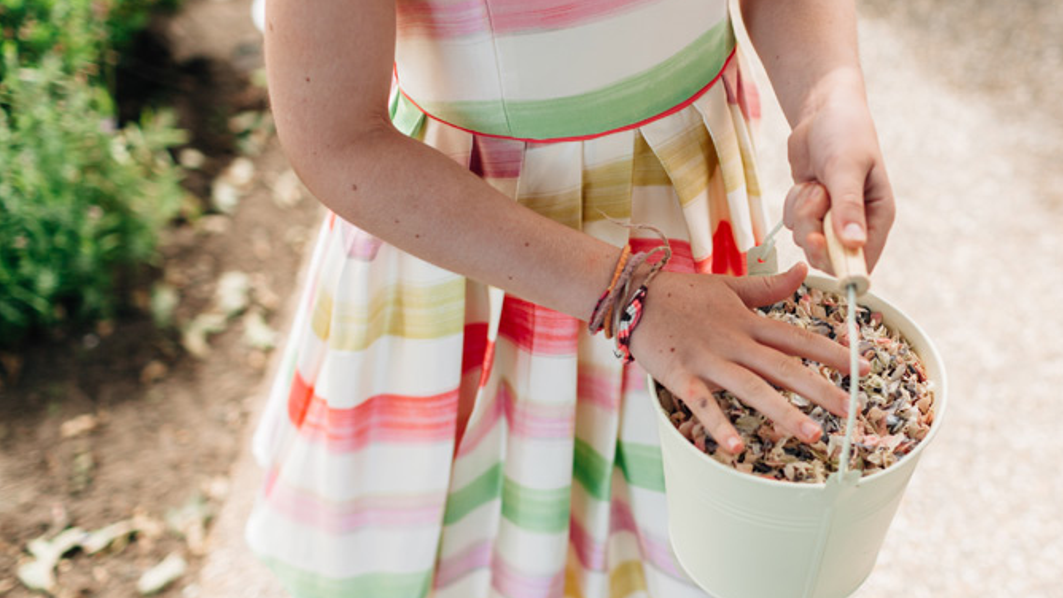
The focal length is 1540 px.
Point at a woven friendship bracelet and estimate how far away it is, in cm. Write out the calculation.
Position in the image: (627, 295)
Edges: (615, 355), (658, 229)
Size in the image = sqrt((658 - 615)**2 + (355 - 229)**2) = 133 px
True size ~ 6.9 cm
Distance = focal length * true size / size in the image = 1540 * 6.9 / 133 = 79.9 cm
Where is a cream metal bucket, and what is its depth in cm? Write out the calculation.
Position in the image: (788, 517)
Edges: (689, 578), (944, 396)
Size in the image = sqrt((944 - 689)**2 + (578 - 396)**2) = 313 px
True size ~ 16.8 cm
Distance = focal length * true size / size in the image = 1540 * 16.8 / 313 = 82.7 cm
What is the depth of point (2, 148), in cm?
143.3
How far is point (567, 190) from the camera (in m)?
0.890
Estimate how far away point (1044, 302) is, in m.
1.614
